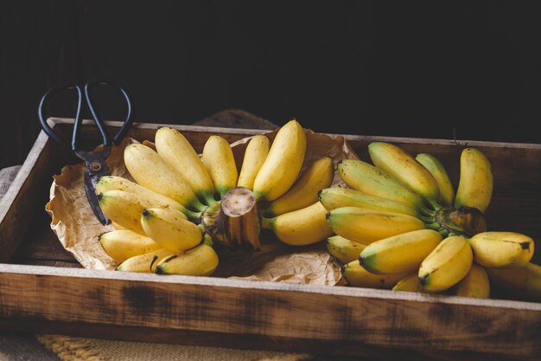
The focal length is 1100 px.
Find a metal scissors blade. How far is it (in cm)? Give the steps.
Location: (93, 178)
Edge pixels: (93, 151), (101, 223)
Size in pixels = √((101 - 93)² + (223 - 151)²) = 72 px
Physical size ≈ 8.5 cm
Depth = focal length × physical size / size in pixels = 1100 × 8.5 / 72 = 129.9 cm
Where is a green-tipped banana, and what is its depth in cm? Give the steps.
Location: (143, 195)
Edge pixels: (99, 179), (200, 215)
Size in pixels = √((200 - 99)² + (215 - 179)²) = 107 px
Physical size ≈ 11.7 cm
Depth = focal length × physical size / size in pixels = 1100 × 11.7 / 107 = 120.3 cm
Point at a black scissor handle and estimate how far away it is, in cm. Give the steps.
Location: (77, 114)
Edge pixels: (56, 142), (63, 85)
Size in pixels = √((63 - 56)² + (142 - 85)²) = 57 px
Physical size ≈ 6.9 cm
Depth = focal length × physical size / size in pixels = 1100 × 6.9 / 57 = 133.2 cm
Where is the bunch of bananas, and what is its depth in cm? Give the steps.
Location: (211, 199)
Edge pixels: (109, 218), (334, 175)
Size in pixels = √((334 - 109)² + (218 - 175)²) = 229 px
Physical size ≈ 25.1 cm
Depth = focal length × physical size / size in pixels = 1100 × 25.1 / 229 = 120.6 cm
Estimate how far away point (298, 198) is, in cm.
123.7
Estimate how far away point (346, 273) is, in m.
1.137
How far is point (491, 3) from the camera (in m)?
1.695
